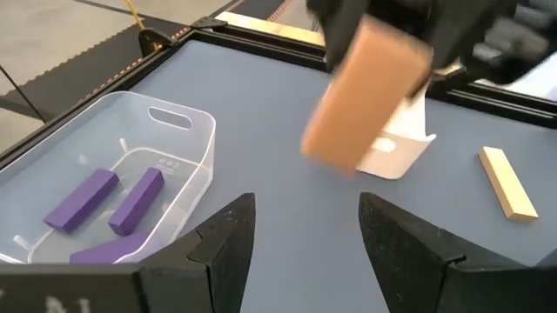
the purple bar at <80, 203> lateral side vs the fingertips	left
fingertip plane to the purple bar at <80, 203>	0.156m
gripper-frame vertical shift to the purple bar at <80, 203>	down: 0.085m
